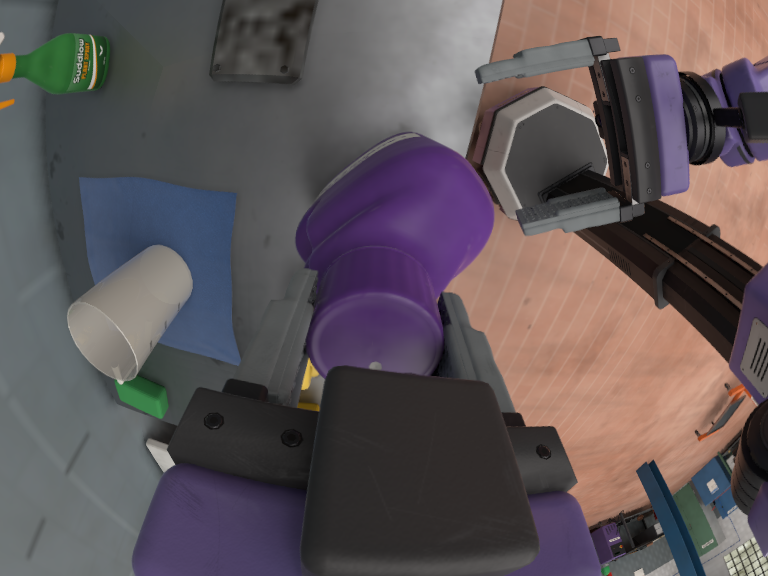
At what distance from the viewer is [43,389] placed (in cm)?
36.1

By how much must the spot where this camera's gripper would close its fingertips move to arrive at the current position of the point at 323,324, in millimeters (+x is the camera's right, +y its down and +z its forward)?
(-19, 5, -36)

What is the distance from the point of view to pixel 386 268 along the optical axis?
0.130 meters

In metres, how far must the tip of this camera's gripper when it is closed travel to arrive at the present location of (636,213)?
0.192

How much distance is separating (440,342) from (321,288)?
0.182 feet

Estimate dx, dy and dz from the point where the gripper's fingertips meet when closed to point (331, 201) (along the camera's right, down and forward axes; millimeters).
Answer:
(-28, -61, 35)

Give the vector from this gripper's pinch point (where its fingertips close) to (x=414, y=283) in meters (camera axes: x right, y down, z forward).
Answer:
(0.016, -0.010, -0.029)

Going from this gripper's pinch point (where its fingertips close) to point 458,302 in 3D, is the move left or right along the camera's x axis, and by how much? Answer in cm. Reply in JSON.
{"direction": "right", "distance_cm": 3.8}

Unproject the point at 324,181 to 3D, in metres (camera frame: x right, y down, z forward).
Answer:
(-0.071, -0.127, 0.371)

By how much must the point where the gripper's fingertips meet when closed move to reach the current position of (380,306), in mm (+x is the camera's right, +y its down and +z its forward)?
(3, -2, -40)

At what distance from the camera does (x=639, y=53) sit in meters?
0.870

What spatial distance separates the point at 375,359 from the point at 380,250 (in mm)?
48

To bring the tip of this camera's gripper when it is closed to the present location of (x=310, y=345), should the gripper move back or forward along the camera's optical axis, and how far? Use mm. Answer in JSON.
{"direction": "back", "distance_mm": 31}

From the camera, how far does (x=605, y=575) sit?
343.5 centimetres

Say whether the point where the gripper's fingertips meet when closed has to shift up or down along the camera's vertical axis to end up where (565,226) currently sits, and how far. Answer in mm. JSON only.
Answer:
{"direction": "up", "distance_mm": 50}

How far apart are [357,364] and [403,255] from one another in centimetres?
5.2

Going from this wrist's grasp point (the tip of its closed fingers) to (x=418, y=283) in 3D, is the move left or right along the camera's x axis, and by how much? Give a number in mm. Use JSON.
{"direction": "right", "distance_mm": 18}

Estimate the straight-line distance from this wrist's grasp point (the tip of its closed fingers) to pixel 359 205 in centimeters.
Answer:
5.7

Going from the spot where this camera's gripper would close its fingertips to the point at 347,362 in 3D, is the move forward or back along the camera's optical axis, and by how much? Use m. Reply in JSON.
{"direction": "back", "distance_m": 0.026}

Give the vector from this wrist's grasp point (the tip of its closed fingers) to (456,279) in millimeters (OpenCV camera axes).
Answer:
(331, -47, 1289)
